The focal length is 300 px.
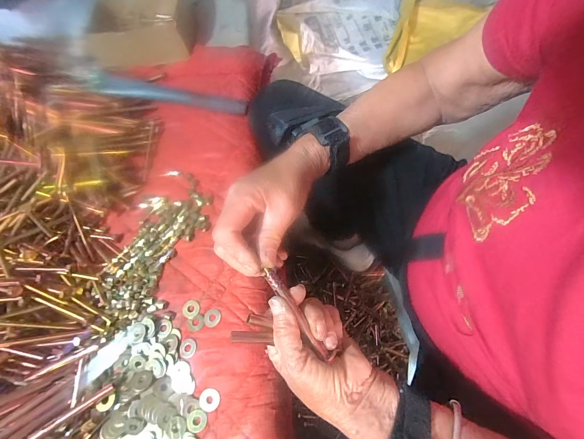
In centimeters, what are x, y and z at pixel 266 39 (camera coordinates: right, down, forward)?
(-8.6, -61.7, 104.0)

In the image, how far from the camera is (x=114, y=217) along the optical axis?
0.469 metres

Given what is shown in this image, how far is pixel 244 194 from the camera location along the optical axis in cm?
26.1

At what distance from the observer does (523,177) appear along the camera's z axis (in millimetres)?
219

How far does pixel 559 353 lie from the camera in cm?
20.0

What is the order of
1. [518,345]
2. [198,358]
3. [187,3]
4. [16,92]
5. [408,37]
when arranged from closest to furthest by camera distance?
[518,345] → [198,358] → [16,92] → [187,3] → [408,37]

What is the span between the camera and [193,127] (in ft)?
1.678

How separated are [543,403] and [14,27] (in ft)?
3.511

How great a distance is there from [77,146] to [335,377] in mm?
501

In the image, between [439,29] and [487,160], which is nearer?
[487,160]

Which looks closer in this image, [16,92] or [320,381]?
[320,381]

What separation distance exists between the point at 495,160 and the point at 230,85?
0.446m

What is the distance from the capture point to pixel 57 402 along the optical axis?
0.343m

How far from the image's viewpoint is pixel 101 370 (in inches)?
14.39

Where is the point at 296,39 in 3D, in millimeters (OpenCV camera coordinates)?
(17, -639, 1078)

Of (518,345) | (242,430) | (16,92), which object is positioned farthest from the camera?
(16,92)

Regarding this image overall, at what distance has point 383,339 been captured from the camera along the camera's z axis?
0.680 meters

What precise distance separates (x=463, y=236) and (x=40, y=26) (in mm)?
930

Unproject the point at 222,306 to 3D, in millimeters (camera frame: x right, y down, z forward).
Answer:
(-89, 110, 385)

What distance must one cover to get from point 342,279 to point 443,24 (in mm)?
959

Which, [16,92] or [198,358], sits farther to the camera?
[16,92]

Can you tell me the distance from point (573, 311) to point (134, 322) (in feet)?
1.405

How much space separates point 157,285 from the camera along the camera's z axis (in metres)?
0.403
